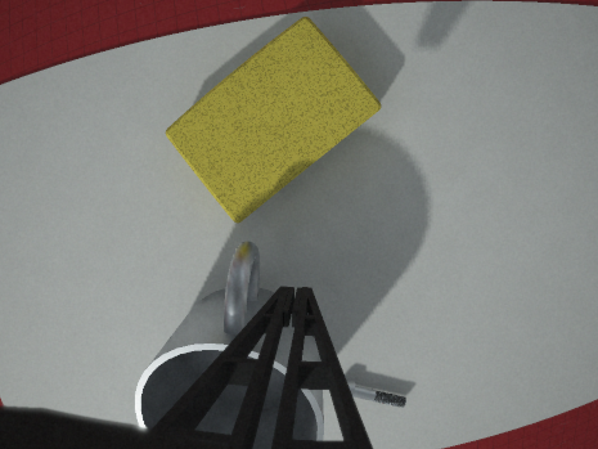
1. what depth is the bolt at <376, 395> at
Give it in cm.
23.9 centimeters
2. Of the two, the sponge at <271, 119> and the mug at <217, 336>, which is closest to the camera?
The mug
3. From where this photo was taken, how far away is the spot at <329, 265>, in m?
0.234 meters
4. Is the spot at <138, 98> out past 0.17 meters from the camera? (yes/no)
Yes
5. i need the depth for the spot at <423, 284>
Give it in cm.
23.4 centimeters
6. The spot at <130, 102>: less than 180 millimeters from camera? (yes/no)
No
